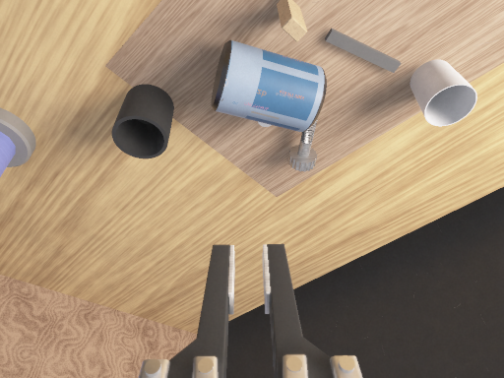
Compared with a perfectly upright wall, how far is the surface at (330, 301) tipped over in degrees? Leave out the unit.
0
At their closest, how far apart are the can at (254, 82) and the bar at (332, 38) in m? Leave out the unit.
0.03
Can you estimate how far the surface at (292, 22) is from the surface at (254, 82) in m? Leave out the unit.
0.06
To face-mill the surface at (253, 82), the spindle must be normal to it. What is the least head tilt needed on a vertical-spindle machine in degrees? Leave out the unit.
33
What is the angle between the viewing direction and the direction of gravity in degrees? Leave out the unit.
47
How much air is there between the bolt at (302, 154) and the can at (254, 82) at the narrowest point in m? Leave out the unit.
0.01
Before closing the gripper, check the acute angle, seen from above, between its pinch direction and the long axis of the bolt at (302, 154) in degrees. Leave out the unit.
86
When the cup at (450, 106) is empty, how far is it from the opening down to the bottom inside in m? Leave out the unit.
0.06
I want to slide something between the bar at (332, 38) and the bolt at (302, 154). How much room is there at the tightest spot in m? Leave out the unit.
0.08
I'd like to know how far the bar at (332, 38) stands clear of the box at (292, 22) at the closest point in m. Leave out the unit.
0.04
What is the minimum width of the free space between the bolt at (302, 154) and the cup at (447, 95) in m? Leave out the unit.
0.12
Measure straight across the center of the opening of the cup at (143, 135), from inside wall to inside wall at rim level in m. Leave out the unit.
0.05
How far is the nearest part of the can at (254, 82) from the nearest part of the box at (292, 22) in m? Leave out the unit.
0.03
